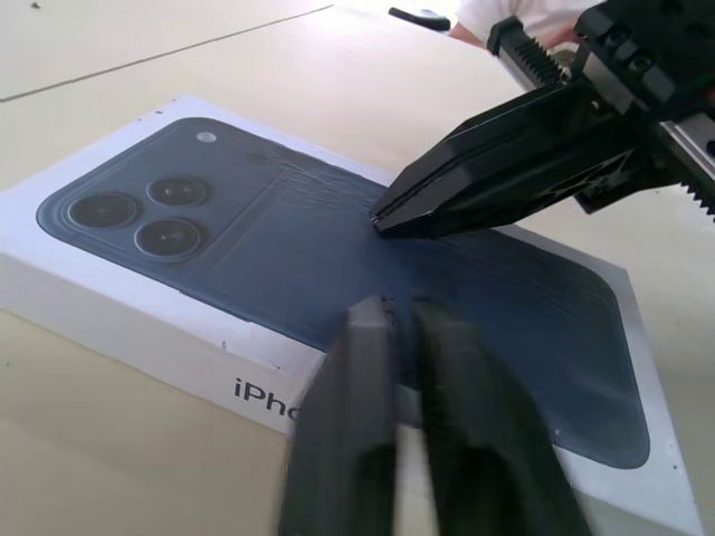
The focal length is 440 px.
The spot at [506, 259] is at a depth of 14.4 cm.
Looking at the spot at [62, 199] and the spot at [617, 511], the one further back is the spot at [62, 199].
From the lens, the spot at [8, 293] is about 10.5 cm away.
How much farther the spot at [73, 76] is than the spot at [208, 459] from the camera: 11.2 cm.
